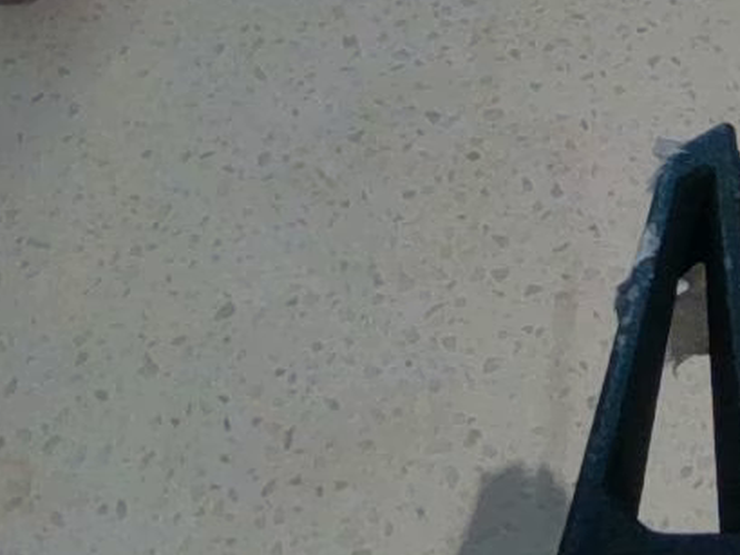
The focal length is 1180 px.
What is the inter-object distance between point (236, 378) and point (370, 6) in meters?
0.12

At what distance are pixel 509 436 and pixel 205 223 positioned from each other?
10.4 cm

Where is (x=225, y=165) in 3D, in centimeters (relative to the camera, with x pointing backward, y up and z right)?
(-33.7, 3.1, -3.7)

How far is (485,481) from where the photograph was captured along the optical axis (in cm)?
27.7

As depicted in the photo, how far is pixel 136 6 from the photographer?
1.221 feet

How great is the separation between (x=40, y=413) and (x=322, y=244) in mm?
79

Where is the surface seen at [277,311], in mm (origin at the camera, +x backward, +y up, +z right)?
(-312, -8, -21)

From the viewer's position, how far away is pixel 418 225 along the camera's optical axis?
0.32 metres

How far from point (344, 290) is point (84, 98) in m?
0.10

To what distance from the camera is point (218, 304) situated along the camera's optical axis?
31.7 centimetres

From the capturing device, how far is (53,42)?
372mm

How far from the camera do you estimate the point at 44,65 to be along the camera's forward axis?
1.209 feet

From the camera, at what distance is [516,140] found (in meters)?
0.32

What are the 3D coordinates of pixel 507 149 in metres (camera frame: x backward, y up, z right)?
(-0.320, 0.035, 0.038)

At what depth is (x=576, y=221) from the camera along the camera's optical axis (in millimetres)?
305

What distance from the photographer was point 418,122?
330 mm
